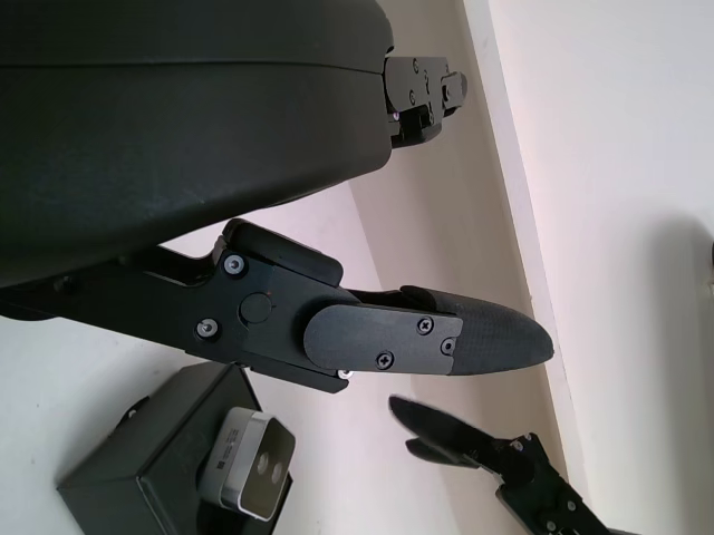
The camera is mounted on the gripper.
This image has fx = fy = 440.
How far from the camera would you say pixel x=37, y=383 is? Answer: 13.7 cm
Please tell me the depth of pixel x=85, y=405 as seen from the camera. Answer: 15.0 cm
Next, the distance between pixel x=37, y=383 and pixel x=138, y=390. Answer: 3.9 cm
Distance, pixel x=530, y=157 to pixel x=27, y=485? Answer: 42.4 cm
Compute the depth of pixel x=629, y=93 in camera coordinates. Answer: 38.4 cm
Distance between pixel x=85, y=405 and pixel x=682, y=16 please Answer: 48.9 cm
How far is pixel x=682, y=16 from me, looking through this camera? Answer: 35.8 cm
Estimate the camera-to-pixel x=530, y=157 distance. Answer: 41.5 cm
